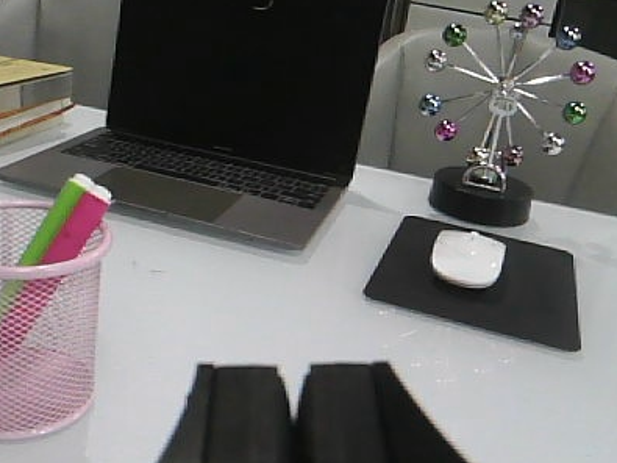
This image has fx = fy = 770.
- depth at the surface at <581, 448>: 46.1 cm.
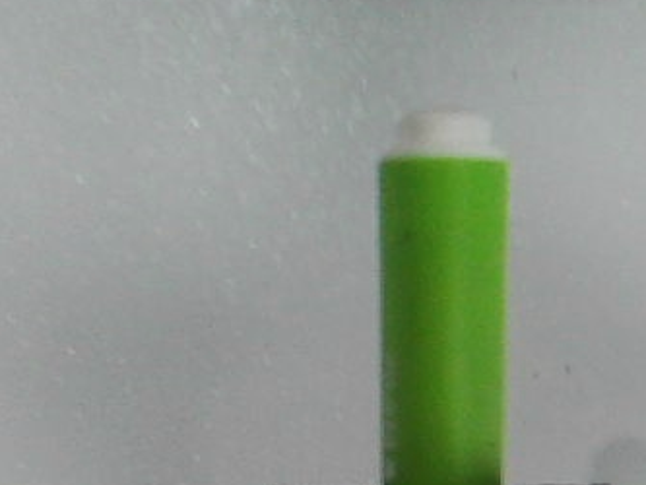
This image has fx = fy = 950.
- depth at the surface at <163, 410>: 20.0 cm.
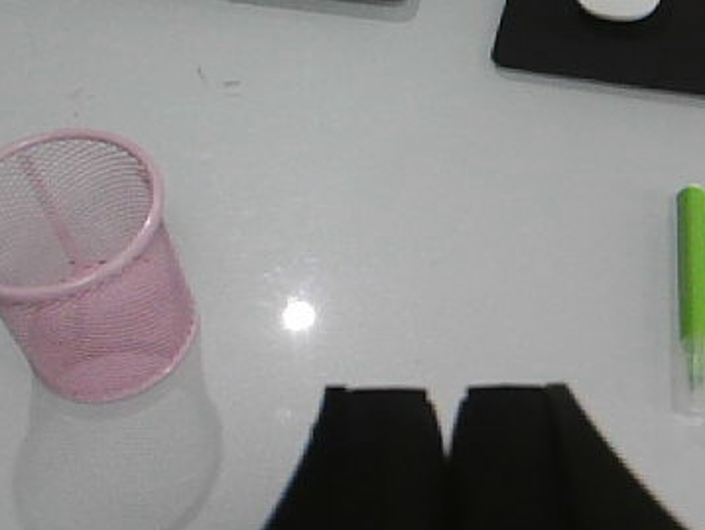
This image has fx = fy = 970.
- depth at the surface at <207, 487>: 44.9 cm.
